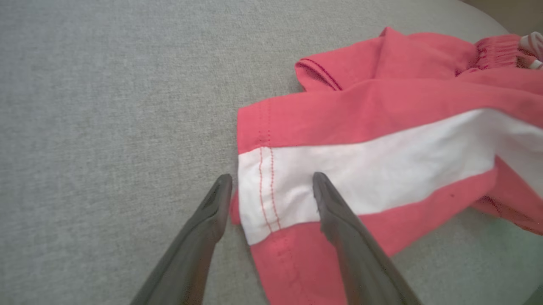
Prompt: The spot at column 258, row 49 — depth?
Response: Looks like 6.1 inches.

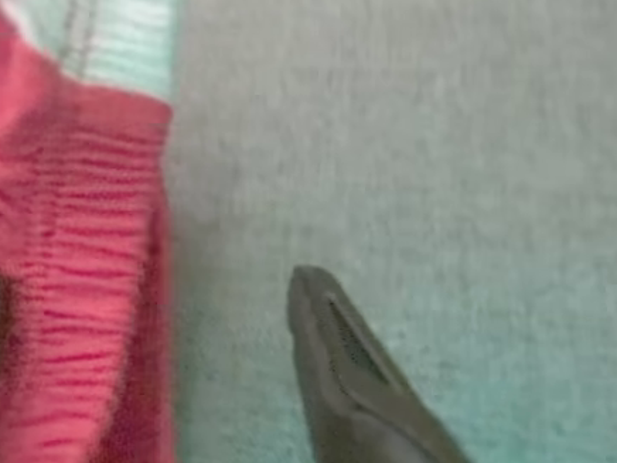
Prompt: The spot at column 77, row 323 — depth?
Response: Looks like 3.7 inches.

